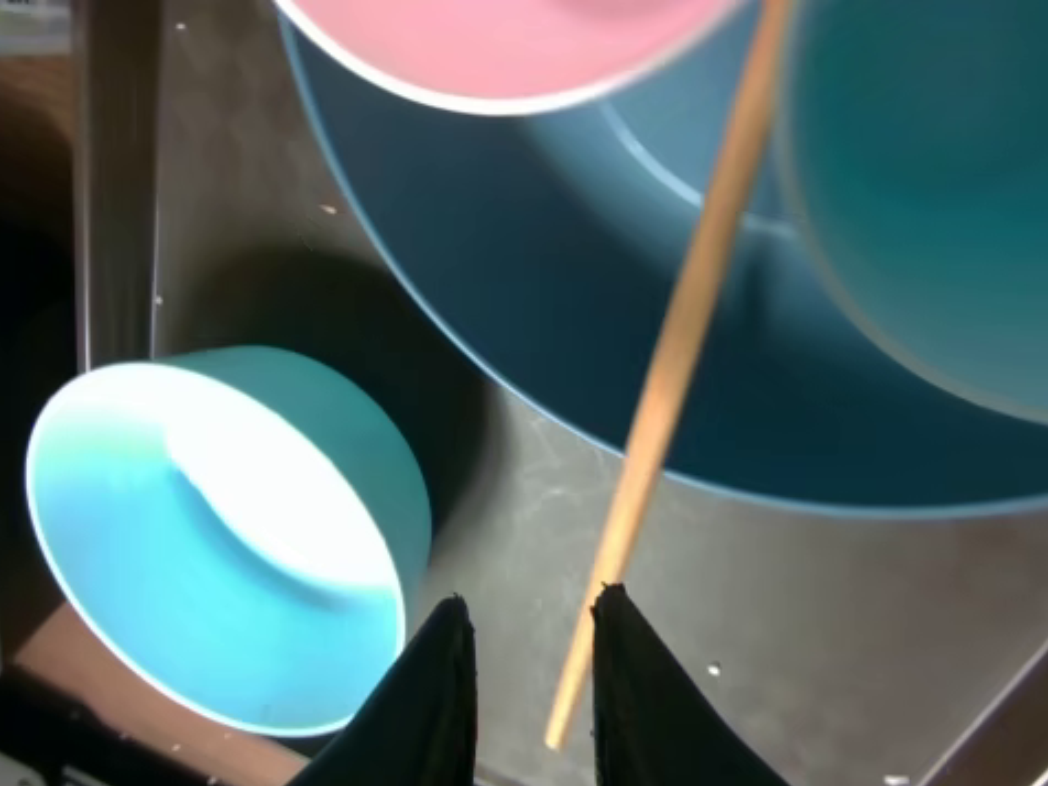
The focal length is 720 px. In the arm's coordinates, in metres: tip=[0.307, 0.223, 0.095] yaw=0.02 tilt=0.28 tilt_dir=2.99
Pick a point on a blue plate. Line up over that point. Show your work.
Blue plate: pixel (531, 212)
Going straight down, the gripper lands at: (627, 386)
Gap right in the picture ≈ -0.022 m
Gap up in the picture ≈ 0.045 m
Picture right, in the arm's axes = (cos(yaw), sin(yaw)) = (cos(0.02), sin(0.02)) = (1.000, 0.020)
Picture up, in the arm's axes = (-sin(yaw), cos(yaw)) = (-0.020, 1.000)
Move = gap right * picture right + gap up * picture up = -0.022 * (1.000, 0.020) + 0.045 * (-0.020, 1.000) = (-0.023, 0.045) m
New position = tip + move = (0.307, 0.223) + (-0.023, 0.045) = (0.284, 0.268) m
Length of the move = sqrt((-0.023)^2 + 0.045^2) = 0.051 m
Lined up already (within 0.02 m)? 0.051 >= 0.02, so no
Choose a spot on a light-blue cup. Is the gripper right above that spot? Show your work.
Light-blue cup: pixel (227, 487)
Going straight down, the gripper lands at: (627, 386)
Gap right in the picture ≈ -0.134 m
Gap up in the picture ≈ -0.054 m
Picture right, in the arm's axes = (cos(yaw), sin(yaw)) = (cos(0.02), sin(0.02)) = (1.000, 0.020)
Picture up, in the arm's axes = (-sin(yaw), cos(yaw)) = (-0.020, 1.000)
Move = gap right * picture right + gap up * picture up = -0.134 * (1.000, 0.020) + (-0.054) * (-0.020, 1.000) = (-0.133, -0.057) m
New position = tip + move = (0.307, 0.223) + (-0.133, -0.057) = (0.174, 0.166) m
Length of the move = sqrt((-0.133)^2 + (-0.057)^2) = 0.145 m
Lined up (within 0.02 m)? 0.145 >= 0.02, so no
